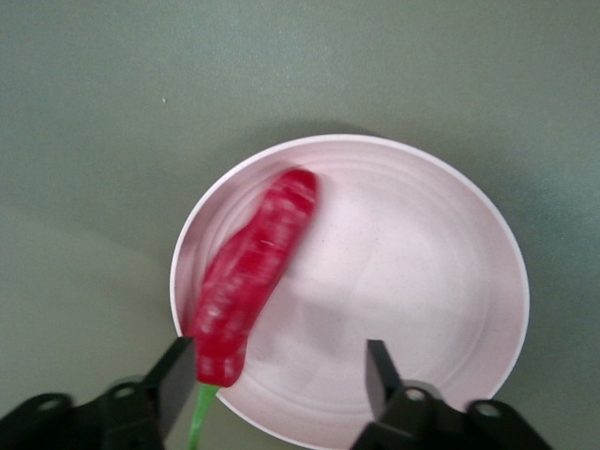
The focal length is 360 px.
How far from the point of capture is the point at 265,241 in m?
0.197

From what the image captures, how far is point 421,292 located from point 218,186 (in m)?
0.131

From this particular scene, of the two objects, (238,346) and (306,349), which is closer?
(238,346)

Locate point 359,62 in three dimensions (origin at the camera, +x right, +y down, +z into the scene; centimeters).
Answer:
(3.0, -8.7, 18.9)

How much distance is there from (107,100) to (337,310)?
18.7 cm

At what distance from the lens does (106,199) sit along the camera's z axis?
232 mm

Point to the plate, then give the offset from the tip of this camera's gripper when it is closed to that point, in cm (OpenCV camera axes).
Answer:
(422, 281), offset (8.0, -3.1, 4.8)

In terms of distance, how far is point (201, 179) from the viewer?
22.0 cm

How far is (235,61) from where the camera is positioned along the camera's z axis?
0.648 ft

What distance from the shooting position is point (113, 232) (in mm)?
239

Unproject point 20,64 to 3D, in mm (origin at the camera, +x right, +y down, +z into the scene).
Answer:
(-168, -98, 214)

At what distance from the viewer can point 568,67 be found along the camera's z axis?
0.178 meters

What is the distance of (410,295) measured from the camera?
0.216 meters

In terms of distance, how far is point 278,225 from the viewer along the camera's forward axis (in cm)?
19.3

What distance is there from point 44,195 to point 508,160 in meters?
0.285

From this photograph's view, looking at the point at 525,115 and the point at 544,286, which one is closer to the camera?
the point at 525,115

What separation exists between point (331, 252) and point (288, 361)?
82mm

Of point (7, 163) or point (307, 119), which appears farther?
point (7, 163)

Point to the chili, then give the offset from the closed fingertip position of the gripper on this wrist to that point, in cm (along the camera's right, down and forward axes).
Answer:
[251, 276], offset (-1.8, -3.7, 3.5)
